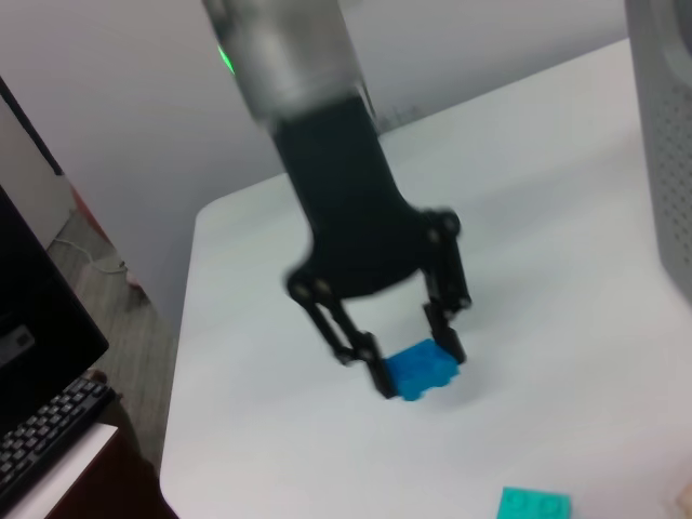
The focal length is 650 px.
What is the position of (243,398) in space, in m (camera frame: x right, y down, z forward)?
(-0.075, 0.094, 0.453)

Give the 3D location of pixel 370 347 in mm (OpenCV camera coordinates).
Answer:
(10, 45, 348)

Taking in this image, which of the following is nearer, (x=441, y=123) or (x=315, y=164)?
(x=315, y=164)

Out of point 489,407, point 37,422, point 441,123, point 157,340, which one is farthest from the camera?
point 157,340

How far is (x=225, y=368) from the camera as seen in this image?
48.7 centimetres

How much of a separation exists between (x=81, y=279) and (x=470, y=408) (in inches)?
92.02

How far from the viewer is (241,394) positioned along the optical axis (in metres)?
0.458

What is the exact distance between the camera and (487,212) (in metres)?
0.524

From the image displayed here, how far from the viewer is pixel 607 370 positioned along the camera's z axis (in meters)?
0.365

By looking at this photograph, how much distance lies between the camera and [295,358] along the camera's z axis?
1.533 feet

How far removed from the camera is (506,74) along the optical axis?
0.747 meters

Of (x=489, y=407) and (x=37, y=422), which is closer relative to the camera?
(x=489, y=407)

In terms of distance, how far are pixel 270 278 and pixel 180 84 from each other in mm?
300

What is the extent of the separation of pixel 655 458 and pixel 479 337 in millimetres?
129

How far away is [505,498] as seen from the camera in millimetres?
316

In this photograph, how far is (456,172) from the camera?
58.9 centimetres

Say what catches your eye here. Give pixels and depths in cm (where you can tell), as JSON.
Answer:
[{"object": "blue block", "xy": [423, 371], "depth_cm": 36.3}, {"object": "teal block", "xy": [533, 504]}]

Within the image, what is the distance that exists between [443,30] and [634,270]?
1.312 ft
